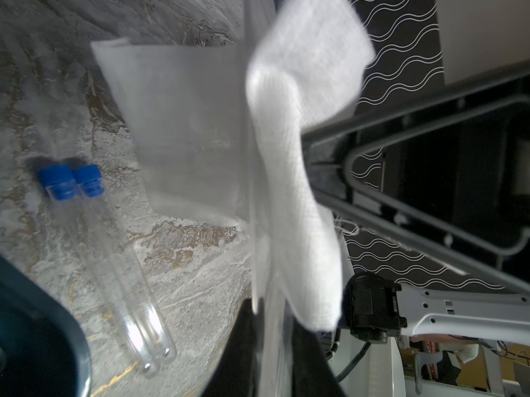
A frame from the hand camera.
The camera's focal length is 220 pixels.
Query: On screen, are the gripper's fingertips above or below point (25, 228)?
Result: below
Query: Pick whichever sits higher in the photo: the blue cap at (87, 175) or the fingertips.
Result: the blue cap at (87, 175)
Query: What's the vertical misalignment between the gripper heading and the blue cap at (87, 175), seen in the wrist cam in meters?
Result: 0.025 m up
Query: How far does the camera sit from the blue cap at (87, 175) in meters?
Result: about 0.155 m
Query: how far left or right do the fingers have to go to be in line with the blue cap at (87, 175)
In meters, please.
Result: 0.131 m to the left
